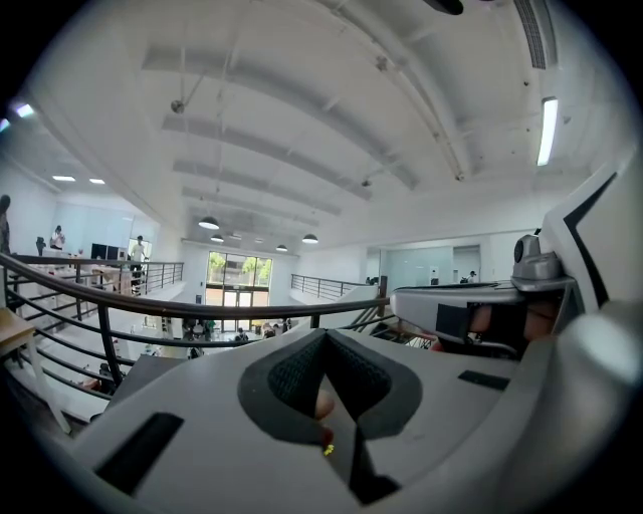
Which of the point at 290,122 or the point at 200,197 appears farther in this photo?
the point at 200,197

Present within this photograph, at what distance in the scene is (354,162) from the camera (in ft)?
9.73

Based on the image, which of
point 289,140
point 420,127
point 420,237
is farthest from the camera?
point 420,237

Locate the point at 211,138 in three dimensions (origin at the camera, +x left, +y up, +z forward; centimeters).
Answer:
(215.6, 225.4, 204.9)

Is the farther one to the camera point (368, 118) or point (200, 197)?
point (200, 197)

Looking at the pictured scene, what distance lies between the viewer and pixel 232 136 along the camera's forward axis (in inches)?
86.54

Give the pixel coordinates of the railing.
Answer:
(151, 298)

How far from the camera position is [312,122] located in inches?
82.92

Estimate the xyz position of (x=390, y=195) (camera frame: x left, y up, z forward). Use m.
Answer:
(-1.828, 1.707, 3.896)

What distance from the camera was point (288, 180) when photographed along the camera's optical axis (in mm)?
3669

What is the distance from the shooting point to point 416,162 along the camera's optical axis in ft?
8.37

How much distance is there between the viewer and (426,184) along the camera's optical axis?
308.7cm

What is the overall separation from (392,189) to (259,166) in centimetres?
335.7

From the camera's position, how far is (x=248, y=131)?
7.118 feet

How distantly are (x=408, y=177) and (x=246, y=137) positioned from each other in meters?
3.60

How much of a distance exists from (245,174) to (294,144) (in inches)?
63.17

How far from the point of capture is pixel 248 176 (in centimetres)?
341.9

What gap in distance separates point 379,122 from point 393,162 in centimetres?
97.9
